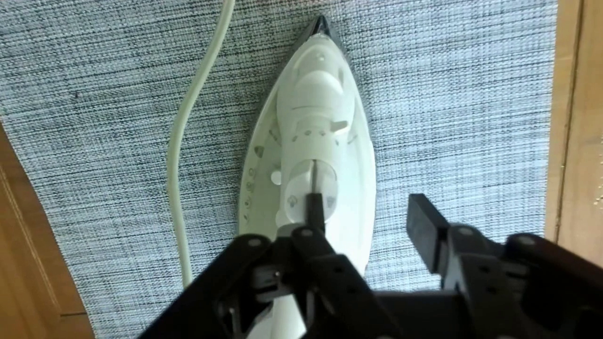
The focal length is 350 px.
Of the two, the spot at pixel (311,78) and the spot at pixel (138,167), the one nearest the camera is the spot at pixel (311,78).
From the viewpoint of this photo, the spot at pixel (401,289) is 32.4 cm away.
Straight-line distance, the spot at pixel (214,66) to the spot at pixel (138,167): 11.1 cm.
Straight-line distance, the spot at pixel (174,269) to the spot at pixel (311,78): 22.9 cm.
